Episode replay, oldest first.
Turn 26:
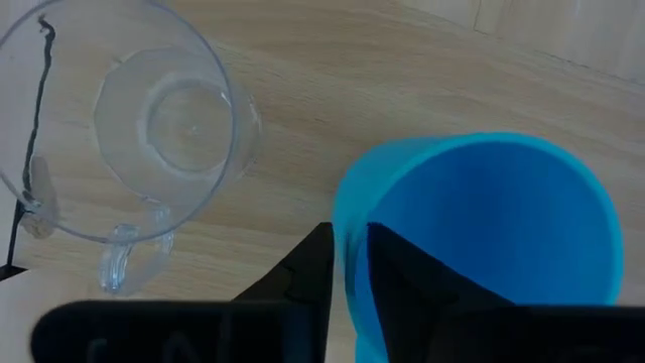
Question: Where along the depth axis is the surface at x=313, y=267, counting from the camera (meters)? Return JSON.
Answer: {"answer_m": 0.072}

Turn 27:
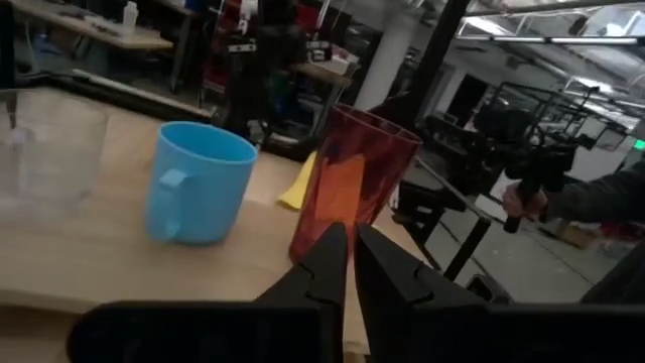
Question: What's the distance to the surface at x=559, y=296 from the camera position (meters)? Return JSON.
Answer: {"answer_m": 2.836}

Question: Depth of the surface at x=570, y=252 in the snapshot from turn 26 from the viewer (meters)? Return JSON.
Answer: {"answer_m": 0.117}

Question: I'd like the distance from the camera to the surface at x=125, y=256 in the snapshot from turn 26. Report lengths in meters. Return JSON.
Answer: {"answer_m": 0.188}

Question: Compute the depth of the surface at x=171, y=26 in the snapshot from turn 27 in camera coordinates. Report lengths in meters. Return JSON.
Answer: {"answer_m": 3.994}

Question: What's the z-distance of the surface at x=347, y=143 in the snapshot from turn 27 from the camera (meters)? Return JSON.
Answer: {"answer_m": 0.266}

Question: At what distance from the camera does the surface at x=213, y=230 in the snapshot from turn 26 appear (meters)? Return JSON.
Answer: {"answer_m": 0.189}

